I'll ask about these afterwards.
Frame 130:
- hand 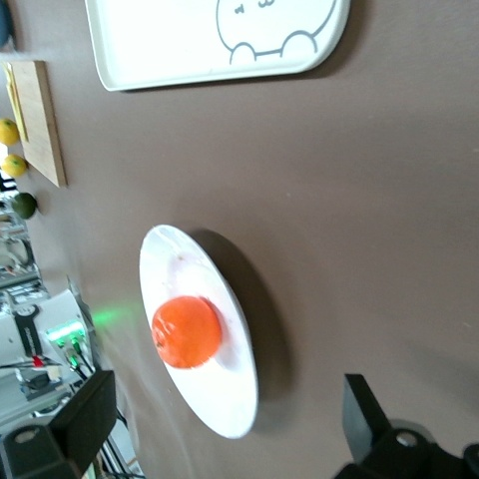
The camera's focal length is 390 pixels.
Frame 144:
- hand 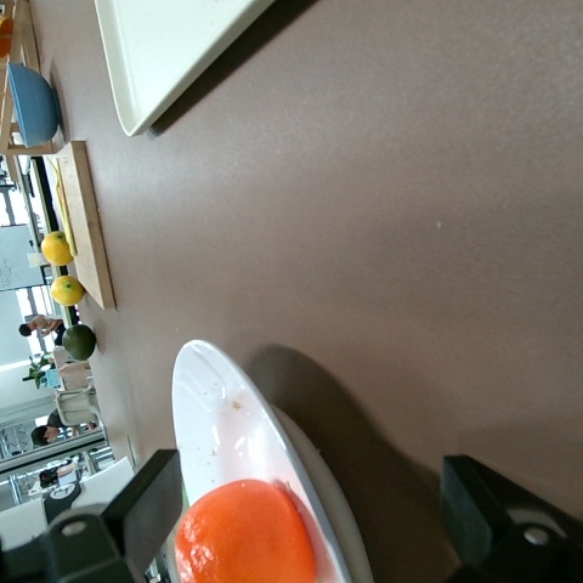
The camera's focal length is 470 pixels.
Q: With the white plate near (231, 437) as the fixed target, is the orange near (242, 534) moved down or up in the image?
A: up
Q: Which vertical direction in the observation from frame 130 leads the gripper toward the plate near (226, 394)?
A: down
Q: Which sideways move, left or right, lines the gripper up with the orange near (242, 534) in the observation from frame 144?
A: left
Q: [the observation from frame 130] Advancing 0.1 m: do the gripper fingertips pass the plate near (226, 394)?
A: no
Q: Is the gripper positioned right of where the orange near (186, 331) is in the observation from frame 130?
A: yes
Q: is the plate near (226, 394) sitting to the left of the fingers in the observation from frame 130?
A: yes
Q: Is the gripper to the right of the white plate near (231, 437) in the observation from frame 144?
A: yes
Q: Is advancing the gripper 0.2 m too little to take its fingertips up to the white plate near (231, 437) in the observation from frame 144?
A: no
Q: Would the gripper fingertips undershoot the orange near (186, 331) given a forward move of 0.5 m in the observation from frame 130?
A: no
